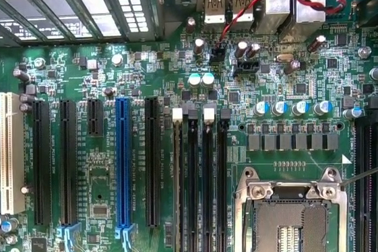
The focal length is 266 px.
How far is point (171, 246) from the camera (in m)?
0.191
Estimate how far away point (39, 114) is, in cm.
18.7
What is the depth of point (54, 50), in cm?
19.6
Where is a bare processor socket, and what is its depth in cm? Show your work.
Pixel: (290, 240)
Edges: (253, 240), (325, 240)
Size in the image = 325 - 253 = 72 px
True size ≈ 4.8 cm
Distance from the camera = focal length * true size / size in the image = 266 * 4.8 / 72 = 17.7 cm
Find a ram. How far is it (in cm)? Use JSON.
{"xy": [180, 199], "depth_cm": 18.8}
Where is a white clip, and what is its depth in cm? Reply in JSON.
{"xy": [178, 113], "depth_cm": 17.2}
